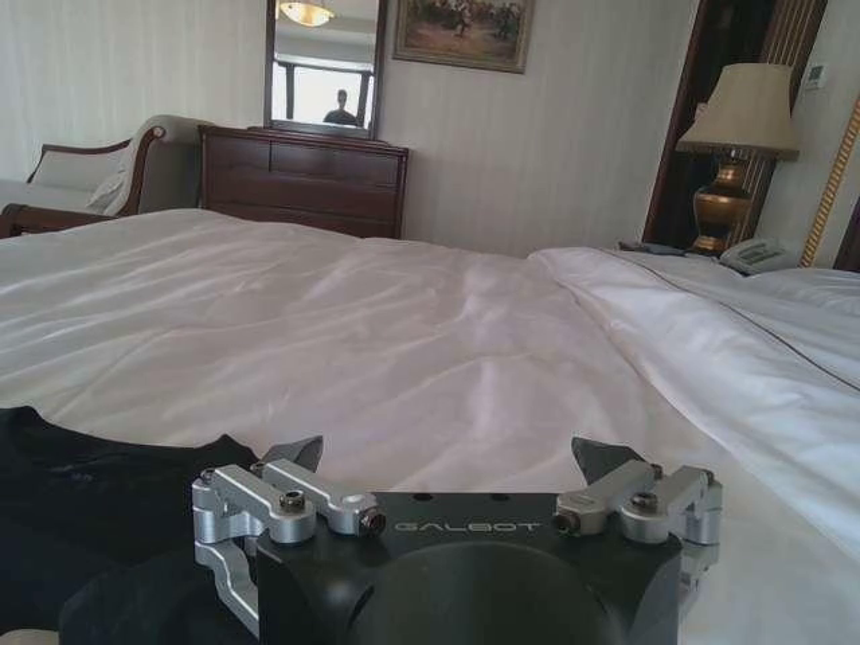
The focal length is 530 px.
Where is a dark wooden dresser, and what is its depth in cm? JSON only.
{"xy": [339, 184], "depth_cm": 291.8}
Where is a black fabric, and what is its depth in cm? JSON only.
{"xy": [90, 504], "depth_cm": 35.3}
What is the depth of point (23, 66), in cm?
319.9
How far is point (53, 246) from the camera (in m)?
0.951
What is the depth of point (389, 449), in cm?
48.3
